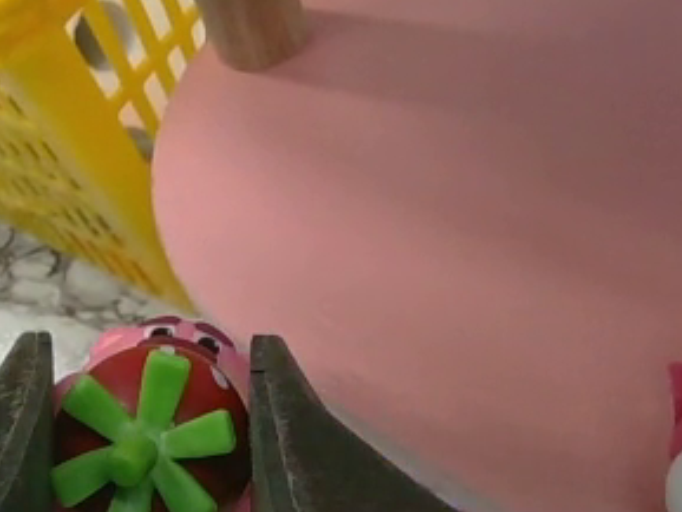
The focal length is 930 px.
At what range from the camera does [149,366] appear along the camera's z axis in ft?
0.42

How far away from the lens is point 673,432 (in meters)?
0.18

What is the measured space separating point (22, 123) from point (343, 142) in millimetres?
142

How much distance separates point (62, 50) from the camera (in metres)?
0.29

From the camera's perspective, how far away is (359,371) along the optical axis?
0.22 m

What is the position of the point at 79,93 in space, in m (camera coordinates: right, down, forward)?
(-0.090, -0.056, 0.310)

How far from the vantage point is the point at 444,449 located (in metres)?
0.20

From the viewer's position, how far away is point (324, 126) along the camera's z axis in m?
0.26

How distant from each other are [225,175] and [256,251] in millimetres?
29

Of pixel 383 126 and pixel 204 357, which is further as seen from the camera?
pixel 383 126

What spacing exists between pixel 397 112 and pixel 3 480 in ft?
0.62

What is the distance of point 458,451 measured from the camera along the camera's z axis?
20.1 centimetres

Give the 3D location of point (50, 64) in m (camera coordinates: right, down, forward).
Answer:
(-0.094, -0.062, 0.289)

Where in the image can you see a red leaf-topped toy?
(149,482)

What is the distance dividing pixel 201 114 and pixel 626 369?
0.14 m

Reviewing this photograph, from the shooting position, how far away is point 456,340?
216 mm

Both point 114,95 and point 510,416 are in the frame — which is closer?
point 510,416

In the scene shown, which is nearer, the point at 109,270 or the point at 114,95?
the point at 114,95

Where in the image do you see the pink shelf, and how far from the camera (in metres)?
(501, 140), 0.245 metres
